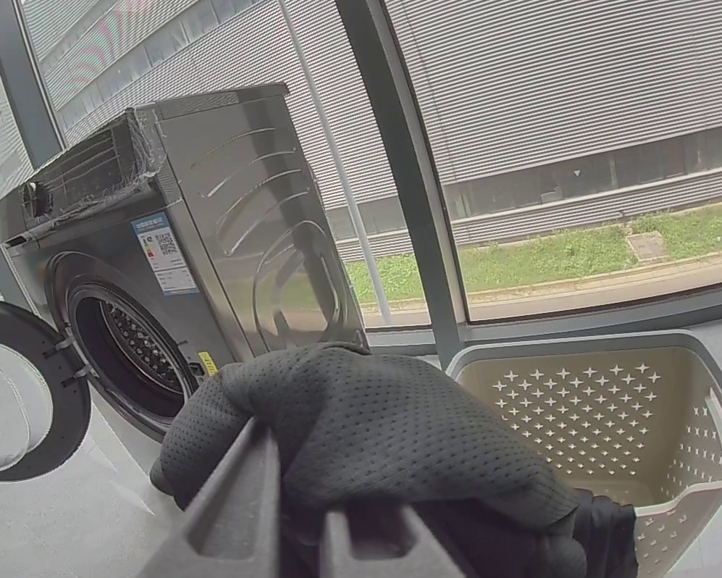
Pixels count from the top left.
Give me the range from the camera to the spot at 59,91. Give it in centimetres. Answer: 112.4 cm
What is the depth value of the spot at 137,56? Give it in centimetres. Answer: 94.5 cm
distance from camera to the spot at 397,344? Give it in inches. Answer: 46.3 in
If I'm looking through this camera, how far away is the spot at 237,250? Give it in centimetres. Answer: 49.5 cm
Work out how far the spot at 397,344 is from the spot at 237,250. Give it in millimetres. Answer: 768 mm
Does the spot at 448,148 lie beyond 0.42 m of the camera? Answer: yes
